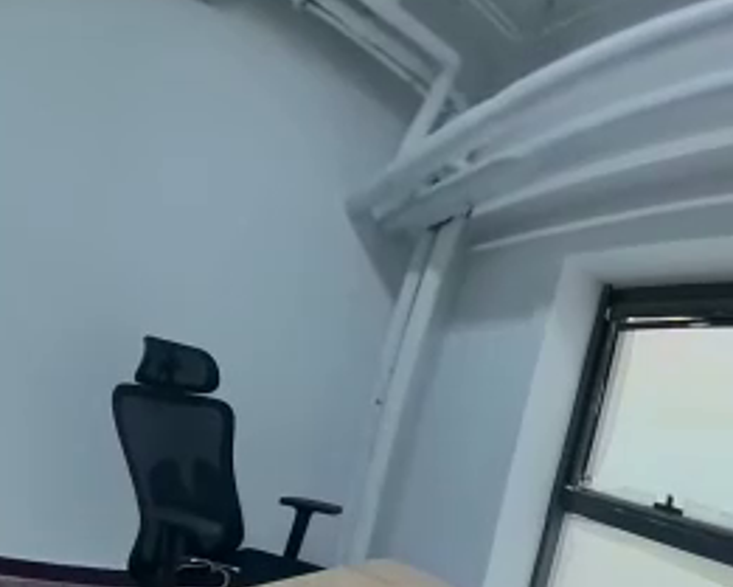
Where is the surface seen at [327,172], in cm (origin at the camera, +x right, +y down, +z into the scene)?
(-20.7, -59.3, 233.1)

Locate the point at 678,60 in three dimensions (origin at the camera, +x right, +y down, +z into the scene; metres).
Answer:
(0.620, -0.600, 0.813)

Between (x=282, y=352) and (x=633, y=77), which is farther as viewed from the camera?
(x=282, y=352)

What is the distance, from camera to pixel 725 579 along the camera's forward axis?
0.699 meters

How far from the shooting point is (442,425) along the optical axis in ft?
5.860

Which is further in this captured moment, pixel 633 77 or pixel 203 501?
pixel 203 501

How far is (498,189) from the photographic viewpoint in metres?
1.617

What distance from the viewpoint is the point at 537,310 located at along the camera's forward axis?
1524 mm

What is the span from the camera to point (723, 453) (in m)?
0.902

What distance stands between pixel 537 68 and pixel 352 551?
2.462 metres

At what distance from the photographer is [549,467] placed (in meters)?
1.366

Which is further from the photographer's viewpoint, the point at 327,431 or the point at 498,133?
the point at 327,431

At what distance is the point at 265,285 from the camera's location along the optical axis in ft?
7.074

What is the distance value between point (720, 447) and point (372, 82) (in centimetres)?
244.0

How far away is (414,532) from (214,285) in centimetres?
139.2

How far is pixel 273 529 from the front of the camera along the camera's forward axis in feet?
6.473

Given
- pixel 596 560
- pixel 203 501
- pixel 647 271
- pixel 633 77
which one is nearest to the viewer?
pixel 633 77

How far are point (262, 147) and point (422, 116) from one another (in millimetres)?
742

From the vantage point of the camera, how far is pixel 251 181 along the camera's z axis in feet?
7.167

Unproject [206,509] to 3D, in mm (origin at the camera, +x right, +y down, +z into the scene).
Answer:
(-600, 681, 1439)

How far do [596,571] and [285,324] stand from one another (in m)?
1.744

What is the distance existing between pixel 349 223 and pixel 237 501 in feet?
4.581

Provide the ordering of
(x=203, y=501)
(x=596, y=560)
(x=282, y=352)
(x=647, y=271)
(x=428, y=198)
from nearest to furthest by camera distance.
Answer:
(x=596, y=560) < (x=647, y=271) < (x=203, y=501) < (x=428, y=198) < (x=282, y=352)
